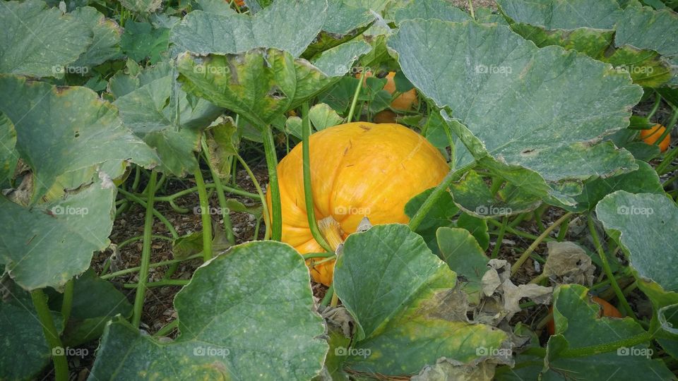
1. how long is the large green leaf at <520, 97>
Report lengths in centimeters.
43 centimetres
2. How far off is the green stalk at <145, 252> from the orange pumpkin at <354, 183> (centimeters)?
38 centimetres
